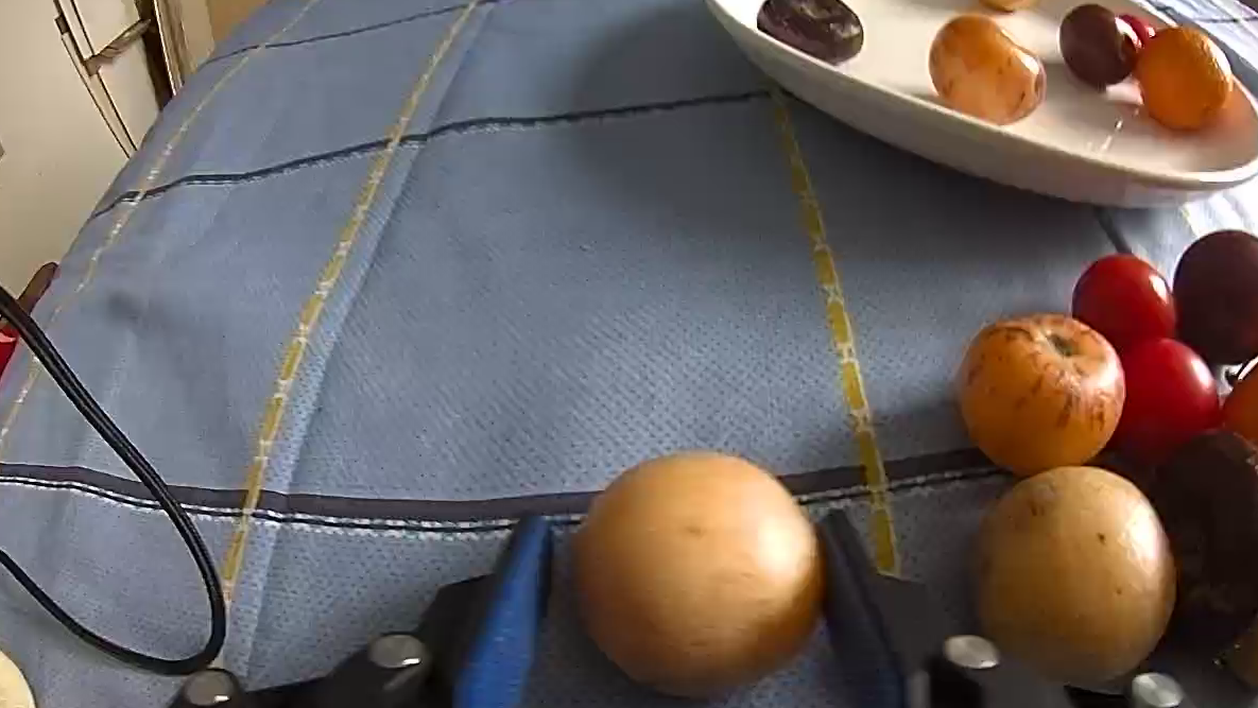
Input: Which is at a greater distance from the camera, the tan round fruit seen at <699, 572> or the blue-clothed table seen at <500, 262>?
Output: the blue-clothed table
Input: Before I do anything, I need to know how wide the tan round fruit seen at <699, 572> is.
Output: 0.041 meters or so.
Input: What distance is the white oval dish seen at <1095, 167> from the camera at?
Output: It's roughly 0.149 meters from the lens.
